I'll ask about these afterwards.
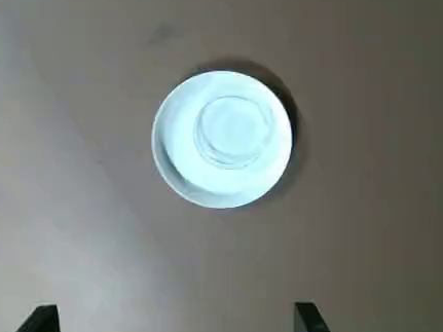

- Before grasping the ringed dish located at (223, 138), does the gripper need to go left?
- no
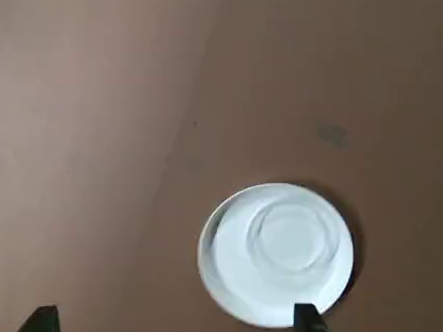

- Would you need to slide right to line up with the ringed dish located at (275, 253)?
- yes
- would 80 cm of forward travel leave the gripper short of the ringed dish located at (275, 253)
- no
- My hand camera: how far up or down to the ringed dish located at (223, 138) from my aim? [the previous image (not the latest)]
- up by 5.0 cm
